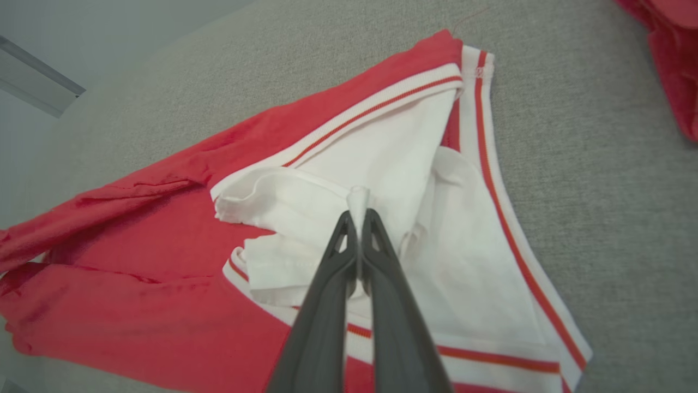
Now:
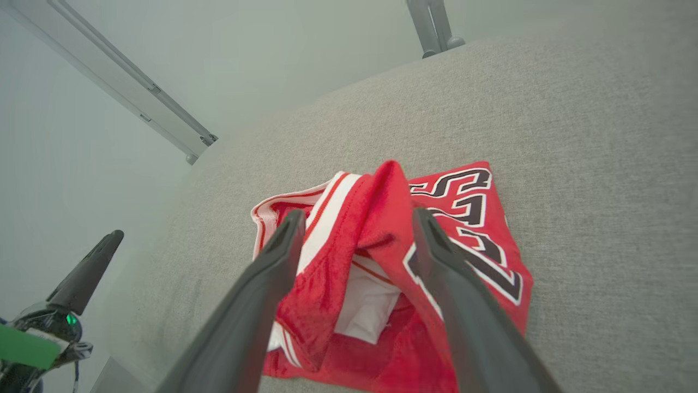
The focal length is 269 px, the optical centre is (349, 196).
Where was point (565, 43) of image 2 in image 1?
out of view
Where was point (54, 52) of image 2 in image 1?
out of view
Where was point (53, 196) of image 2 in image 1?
out of view
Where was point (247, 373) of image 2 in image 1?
on the gripper
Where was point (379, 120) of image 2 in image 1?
[217, 64]
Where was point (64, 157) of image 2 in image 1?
out of view
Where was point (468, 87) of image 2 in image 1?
[306, 20]
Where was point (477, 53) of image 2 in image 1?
out of view
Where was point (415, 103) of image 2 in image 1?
[254, 41]
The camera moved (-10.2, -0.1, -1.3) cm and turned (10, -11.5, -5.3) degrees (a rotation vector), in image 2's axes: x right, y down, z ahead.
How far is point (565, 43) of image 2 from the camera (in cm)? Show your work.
Match in image 1: out of view, so can't triangulate
Estimated depth ≈ 25.9 cm
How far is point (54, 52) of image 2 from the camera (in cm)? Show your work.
Match in image 1: out of view, so can't triangulate
Estimated depth ≈ 80.8 cm
